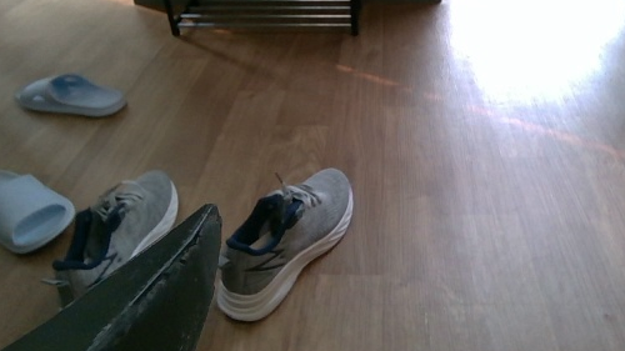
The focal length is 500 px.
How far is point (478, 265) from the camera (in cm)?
71.2
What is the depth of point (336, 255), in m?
0.725
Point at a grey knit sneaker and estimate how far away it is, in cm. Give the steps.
Location: (294, 224)
Edge pixels: (218, 305), (343, 174)
Span in pixels = sqrt((343 - 218)^2 + (305 - 174)^2) = 181 px
Real span ≈ 26.3 cm
Depth = focal length * real span / span in pixels = 500 * 26.3 / 181 = 72.7 cm
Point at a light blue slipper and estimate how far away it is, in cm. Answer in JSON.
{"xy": [69, 93], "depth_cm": 106.0}
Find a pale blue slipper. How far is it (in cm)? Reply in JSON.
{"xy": [28, 214], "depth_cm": 74.0}
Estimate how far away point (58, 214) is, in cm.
75.6
